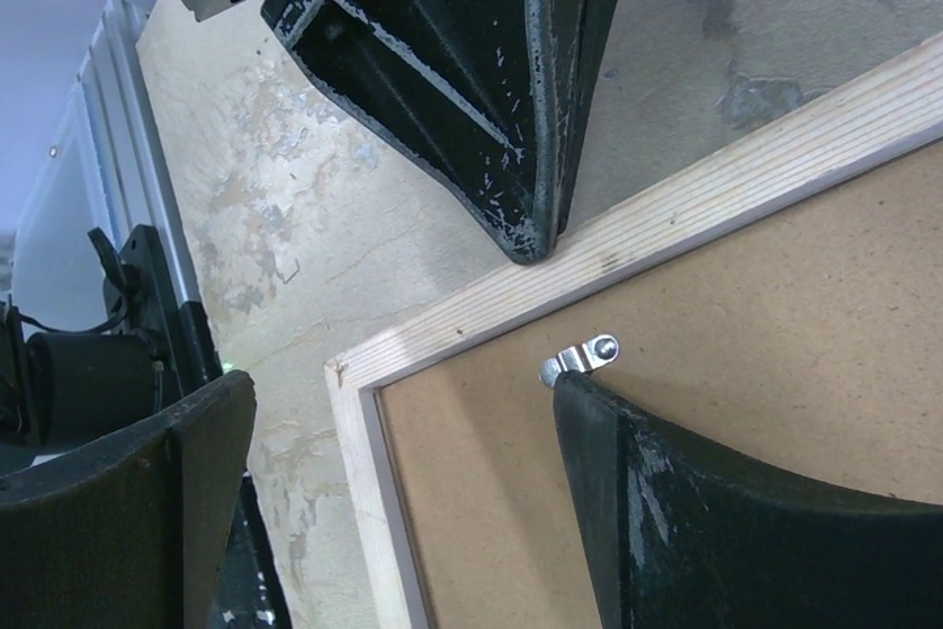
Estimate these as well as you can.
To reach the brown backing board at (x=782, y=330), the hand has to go right.
